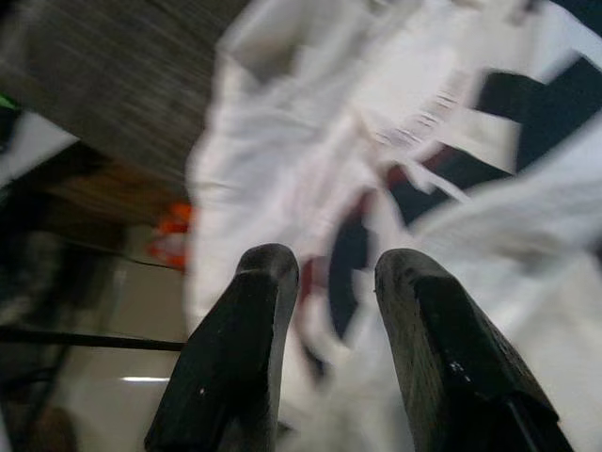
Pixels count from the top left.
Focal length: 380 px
Check whether the spot at <93, 53> lies at a greater depth than the spot at <313, 249>. Write 1 for yes and 0 for no.
Answer: 1
Estimate the distance from the camera to the spot at <450, 132>. I need it in meters. Digits only.
Answer: 0.232
Which of the spot at <435, 126> and the spot at <244, 93> is the camera farther from?
Answer: spot at <244, 93>
Depth to the spot at <402, 123>, please. I need it in meters. Digits only.
Answer: 0.269
What's the camera's distance to the spot at <201, 267>? I need it in meters. Digits only.
Answer: 0.272
